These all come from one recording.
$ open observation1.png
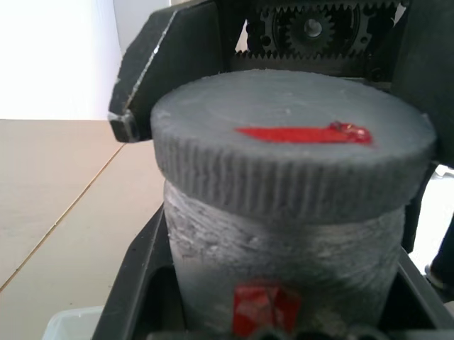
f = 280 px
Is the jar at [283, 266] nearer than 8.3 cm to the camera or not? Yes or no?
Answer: Yes
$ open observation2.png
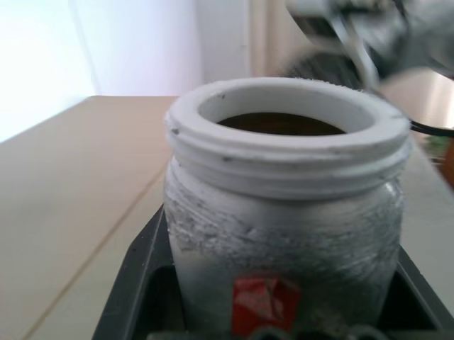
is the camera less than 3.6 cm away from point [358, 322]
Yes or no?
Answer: No
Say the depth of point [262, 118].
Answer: Around 6.9 cm
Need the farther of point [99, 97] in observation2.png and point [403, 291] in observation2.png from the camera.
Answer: Point [99, 97] in observation2.png
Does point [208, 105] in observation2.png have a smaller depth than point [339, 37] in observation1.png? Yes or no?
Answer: Yes
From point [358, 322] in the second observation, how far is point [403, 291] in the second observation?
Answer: Around 1.3 cm
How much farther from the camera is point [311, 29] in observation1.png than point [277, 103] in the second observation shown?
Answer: 3.8 cm
